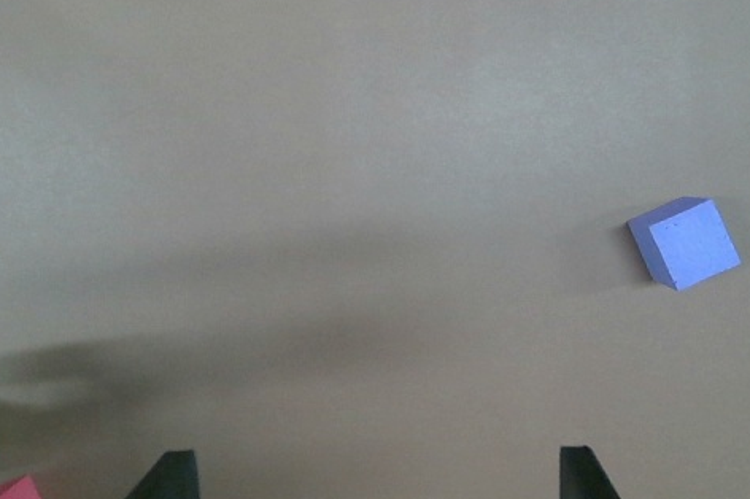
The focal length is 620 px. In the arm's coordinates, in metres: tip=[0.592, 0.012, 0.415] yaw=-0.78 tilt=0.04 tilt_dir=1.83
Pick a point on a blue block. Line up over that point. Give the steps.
Blue block: at (684, 242)
Spot straight below the gripper: (423, 255)
Gap right in the image ≈ 0.219 m
Gap up in the image ≈ 0.016 m
Image right, in the arm's axes = (cos(yaw), sin(yaw)) = (cos(-0.78), sin(-0.78)) = (0.711, -0.703)
Image up, in the arm's axes = (-sin(yaw), cos(yaw)) = (0.703, 0.711)
Move = gap right × image right + gap up × image up = 0.219 × (0.711, -0.703) + 0.016 × (0.703, 0.711) = (0.167, -0.143) m
Target = tip + move = (0.592, 0.012) + (0.167, -0.143) = (0.759, -0.131) m
Length of the move = √(0.167² + (-0.143)²) = 0.220 m
Already lined up (within 0.02 m)? 0.220 ≥ 0.02, so no
